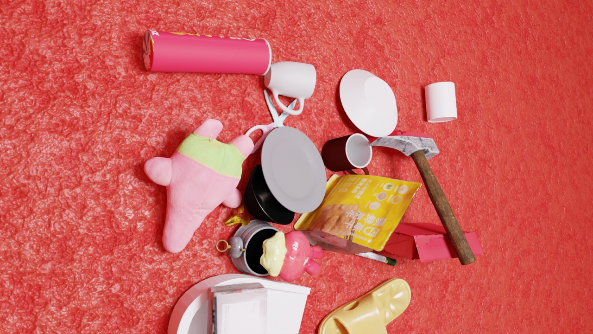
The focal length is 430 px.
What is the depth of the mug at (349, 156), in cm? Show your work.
Edges: (321, 154), (372, 154)
Physical size ≈ 11.0 cm
Size in the image = 372 − 321 = 51 px
Depth = focal length × physical size ÷ size in the image = 430 × 11.0 ÷ 51 = 92.7 cm
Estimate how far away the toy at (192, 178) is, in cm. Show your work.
Edges: (249, 137), (165, 249)
Physical size ≈ 24.1 cm
Size in the image = √((249 − 165)² + (249 − 137)²) = 140 px
Depth = focal length × physical size ÷ size in the image = 430 × 24.1 ÷ 140 = 74.0 cm
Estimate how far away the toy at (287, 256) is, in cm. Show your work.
Edges: (261, 256), (321, 256)
Physical size ≈ 11.2 cm
Size in the image = 321 − 261 = 60 px
Depth = focal length × physical size ÷ size in the image = 430 × 11.2 ÷ 60 = 80.3 cm
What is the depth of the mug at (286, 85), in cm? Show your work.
Edges: (289, 61), (289, 114)
Physical size ≈ 10.7 cm
Size in the image = 114 − 61 = 53 px
Depth = focal length × physical size ÷ size in the image = 430 × 10.7 ÷ 53 = 86.8 cm
